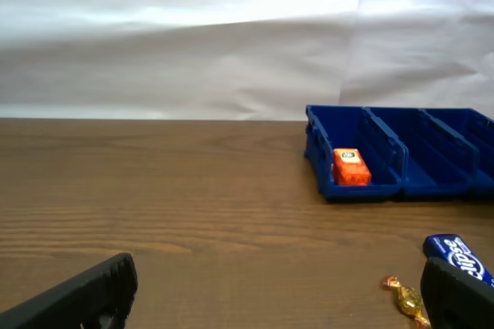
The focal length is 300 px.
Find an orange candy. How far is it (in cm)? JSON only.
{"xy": [350, 167], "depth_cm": 39.6}
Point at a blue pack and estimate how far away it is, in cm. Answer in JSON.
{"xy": [462, 260], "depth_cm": 29.5}
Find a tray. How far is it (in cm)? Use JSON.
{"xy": [444, 187], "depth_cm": 39.6}
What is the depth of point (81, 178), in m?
0.420
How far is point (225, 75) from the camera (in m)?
0.570
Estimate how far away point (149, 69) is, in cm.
55.3
